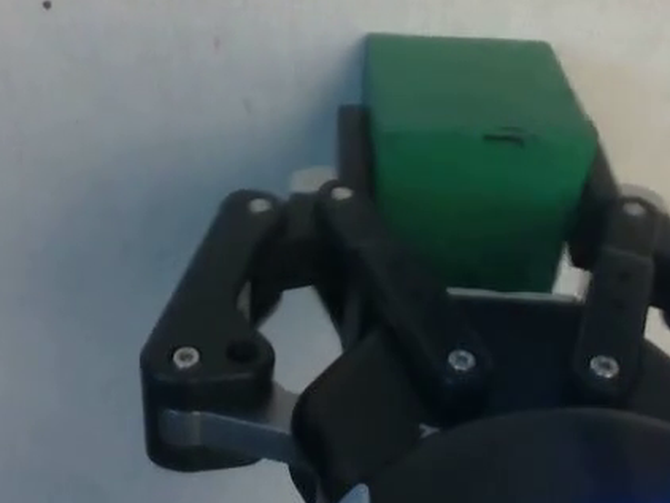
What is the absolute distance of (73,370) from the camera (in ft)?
1.082

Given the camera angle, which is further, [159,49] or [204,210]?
[204,210]

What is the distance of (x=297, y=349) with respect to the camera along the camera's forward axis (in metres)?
0.326

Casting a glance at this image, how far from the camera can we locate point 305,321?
31.8 centimetres

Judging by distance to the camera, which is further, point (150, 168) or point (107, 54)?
point (150, 168)

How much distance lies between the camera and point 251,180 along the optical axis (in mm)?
285

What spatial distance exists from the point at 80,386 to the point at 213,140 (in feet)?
0.363

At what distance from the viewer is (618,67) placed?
0.267 metres

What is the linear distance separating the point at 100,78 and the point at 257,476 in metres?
0.170

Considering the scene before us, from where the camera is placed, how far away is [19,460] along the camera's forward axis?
356 mm

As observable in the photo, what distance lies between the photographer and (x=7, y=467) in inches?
14.10

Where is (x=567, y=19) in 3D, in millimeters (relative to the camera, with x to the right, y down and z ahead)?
(61, -61, 259)

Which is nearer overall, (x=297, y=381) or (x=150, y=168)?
(x=150, y=168)

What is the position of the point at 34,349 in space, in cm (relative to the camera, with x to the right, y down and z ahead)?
(-10.1, 3.3, 32.3)

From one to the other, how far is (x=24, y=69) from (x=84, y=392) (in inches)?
4.83

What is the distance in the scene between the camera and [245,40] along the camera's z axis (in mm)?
260

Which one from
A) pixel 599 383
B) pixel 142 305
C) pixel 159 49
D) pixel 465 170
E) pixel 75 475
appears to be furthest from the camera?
pixel 75 475

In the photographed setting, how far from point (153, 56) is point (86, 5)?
21 millimetres

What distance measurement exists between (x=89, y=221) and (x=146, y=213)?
0.018 metres

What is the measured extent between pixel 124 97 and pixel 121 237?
48mm

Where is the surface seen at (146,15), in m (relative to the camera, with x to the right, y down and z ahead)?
(-0.049, -0.062, 0.255)

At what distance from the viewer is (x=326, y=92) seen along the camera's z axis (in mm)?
269

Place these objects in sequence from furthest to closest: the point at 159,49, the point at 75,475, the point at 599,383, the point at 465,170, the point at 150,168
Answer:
the point at 75,475 → the point at 150,168 → the point at 159,49 → the point at 465,170 → the point at 599,383
